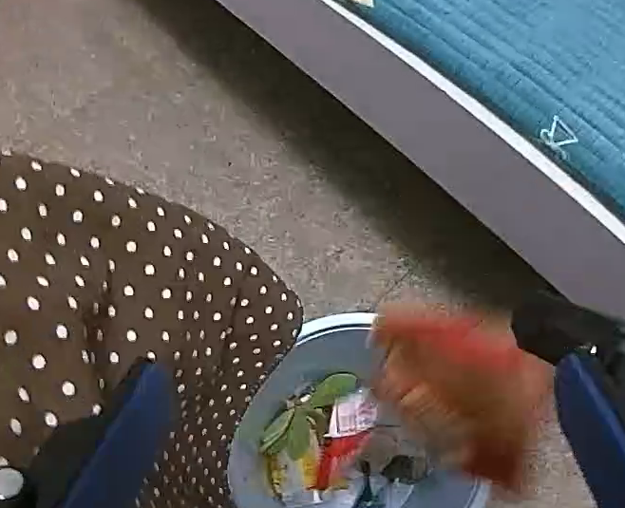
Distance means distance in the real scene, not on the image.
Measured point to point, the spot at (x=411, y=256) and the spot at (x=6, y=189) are 737mm apart.
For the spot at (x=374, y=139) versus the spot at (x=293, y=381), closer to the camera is the spot at (x=293, y=381).
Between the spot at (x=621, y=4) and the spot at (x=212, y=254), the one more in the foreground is the spot at (x=212, y=254).
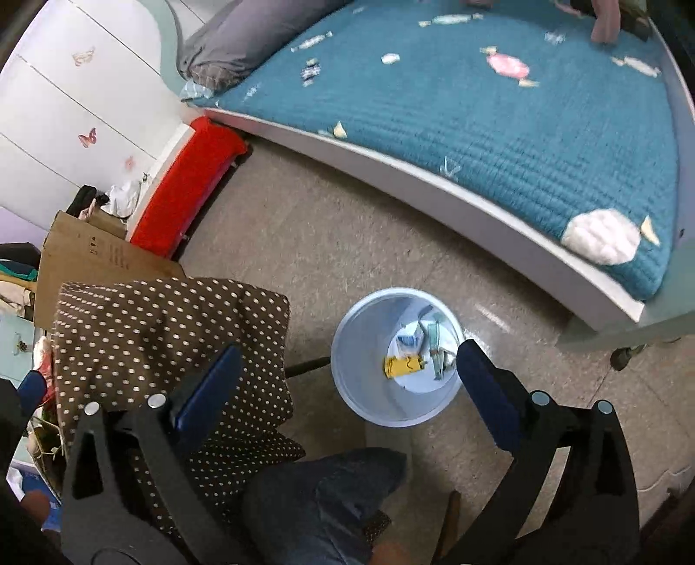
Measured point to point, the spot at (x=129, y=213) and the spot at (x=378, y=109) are 1429mm apart.
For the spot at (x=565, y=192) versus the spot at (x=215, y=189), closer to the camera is the spot at (x=565, y=192).
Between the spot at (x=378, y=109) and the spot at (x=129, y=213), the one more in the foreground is the spot at (x=378, y=109).
